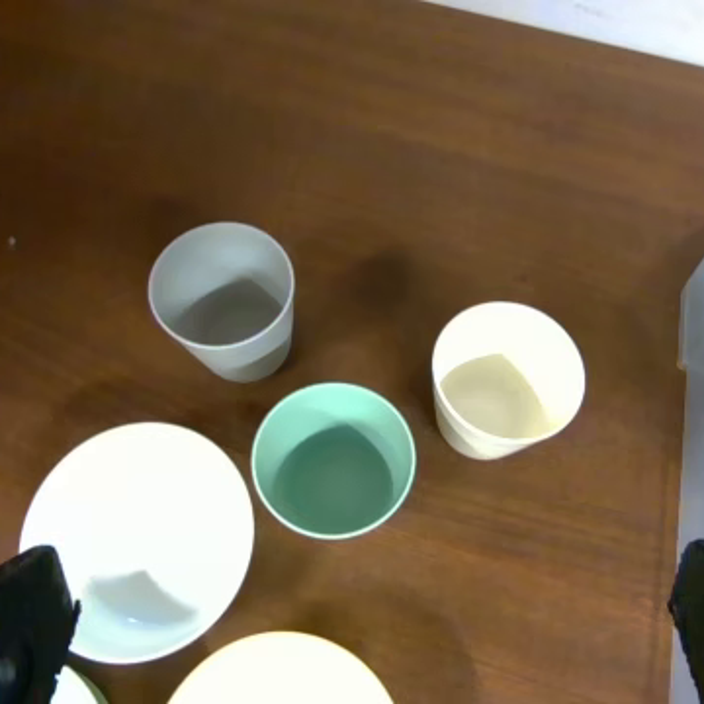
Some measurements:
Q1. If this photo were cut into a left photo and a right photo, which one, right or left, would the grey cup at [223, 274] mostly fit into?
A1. Left

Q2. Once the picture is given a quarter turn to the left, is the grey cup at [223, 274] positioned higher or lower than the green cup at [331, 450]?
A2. Lower

